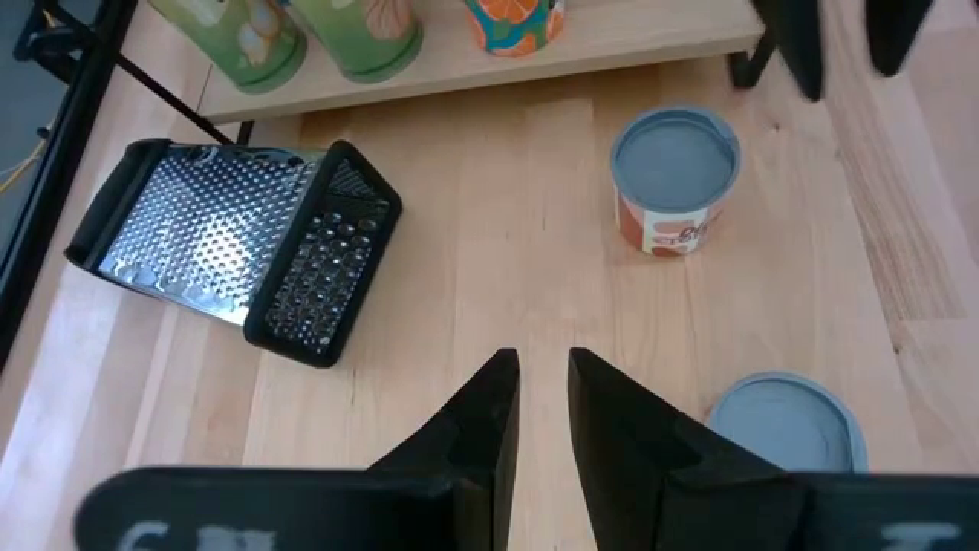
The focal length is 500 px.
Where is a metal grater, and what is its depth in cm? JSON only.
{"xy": [191, 250], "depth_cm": 30.3}
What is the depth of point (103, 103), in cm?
49.2
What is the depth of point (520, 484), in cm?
27.0
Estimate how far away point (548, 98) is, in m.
0.358
